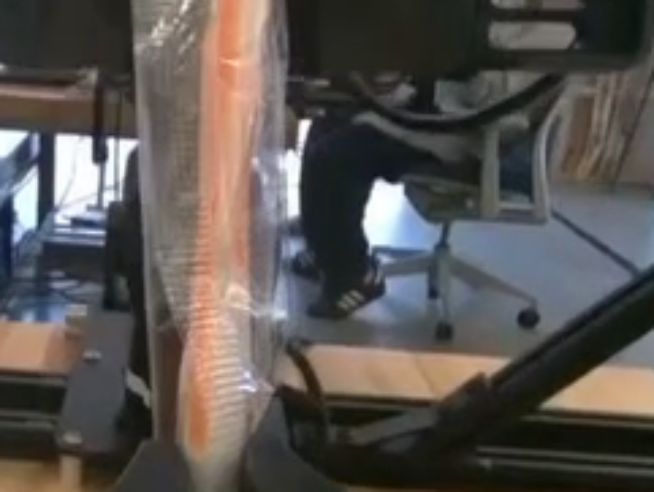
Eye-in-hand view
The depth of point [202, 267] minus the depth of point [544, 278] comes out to -334.7 centimeters.
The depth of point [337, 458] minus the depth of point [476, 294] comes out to -270.7 centimeters.
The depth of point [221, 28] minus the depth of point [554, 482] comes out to -39.3 centimeters.
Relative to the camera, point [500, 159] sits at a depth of 257.2 centimeters.
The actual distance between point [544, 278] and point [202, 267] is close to 343.9 centimeters.
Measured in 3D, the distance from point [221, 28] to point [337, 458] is 40.1 centimeters.
